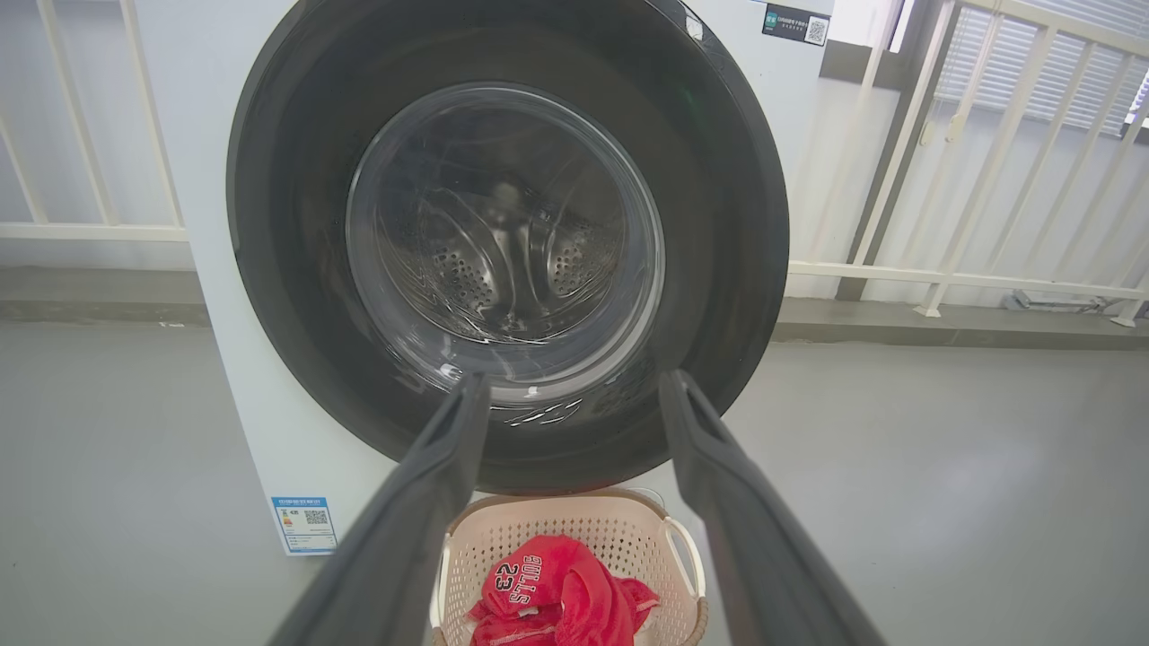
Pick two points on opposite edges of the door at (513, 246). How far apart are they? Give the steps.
Real size ≈ 47.8 cm
Endpoints: (233, 246), (787, 246)
Size in the image = 787 - 233 = 554 px
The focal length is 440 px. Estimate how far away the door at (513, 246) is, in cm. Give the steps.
Distance = focal length * real size / size in the image = 440 * 47.8 / 554 = 38.0 cm
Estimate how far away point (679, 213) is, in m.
0.403
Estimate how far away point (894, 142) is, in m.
1.430
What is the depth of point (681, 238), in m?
0.411
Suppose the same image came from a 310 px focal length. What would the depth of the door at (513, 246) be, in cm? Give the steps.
Distance = focal length * real size / size in the image = 310 * 47.8 / 554 = 26.7 cm
